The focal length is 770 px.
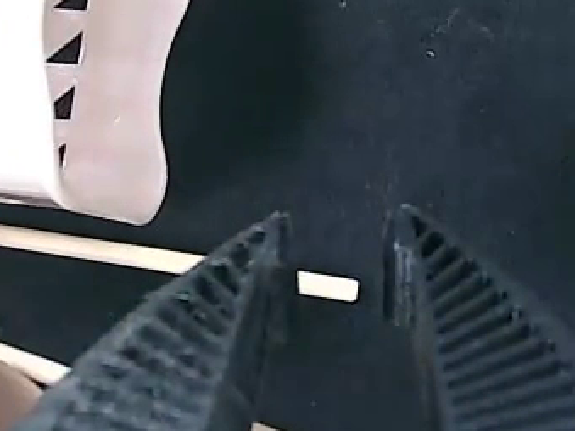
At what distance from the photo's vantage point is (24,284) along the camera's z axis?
0.716ft

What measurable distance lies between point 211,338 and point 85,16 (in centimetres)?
14.2

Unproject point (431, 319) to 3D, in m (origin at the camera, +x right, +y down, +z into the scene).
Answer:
(0.020, 0.015, 0.108)

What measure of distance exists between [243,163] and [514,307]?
11.8 cm

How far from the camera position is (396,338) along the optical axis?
0.672 ft

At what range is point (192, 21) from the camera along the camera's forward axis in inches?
8.65

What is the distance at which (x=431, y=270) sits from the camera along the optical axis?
11.8cm

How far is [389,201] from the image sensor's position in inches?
8.17

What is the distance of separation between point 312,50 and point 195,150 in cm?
4.3

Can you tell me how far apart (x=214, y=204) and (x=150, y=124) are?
0.028 meters

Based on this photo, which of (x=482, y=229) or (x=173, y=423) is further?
(x=482, y=229)

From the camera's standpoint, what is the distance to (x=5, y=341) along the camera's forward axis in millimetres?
217

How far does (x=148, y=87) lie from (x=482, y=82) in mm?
93

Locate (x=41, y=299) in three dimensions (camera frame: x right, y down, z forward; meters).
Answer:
(-0.066, 0.022, 0.217)

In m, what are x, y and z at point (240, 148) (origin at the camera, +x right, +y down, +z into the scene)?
(-0.013, -0.019, 0.214)

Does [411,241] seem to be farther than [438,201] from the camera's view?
No

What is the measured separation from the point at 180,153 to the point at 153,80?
2.2 cm

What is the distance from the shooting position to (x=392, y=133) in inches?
8.23

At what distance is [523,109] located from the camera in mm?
205

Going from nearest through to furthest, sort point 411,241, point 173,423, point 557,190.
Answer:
point 173,423
point 411,241
point 557,190

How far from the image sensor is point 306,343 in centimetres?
20.8

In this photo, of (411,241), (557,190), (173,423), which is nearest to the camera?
(173,423)
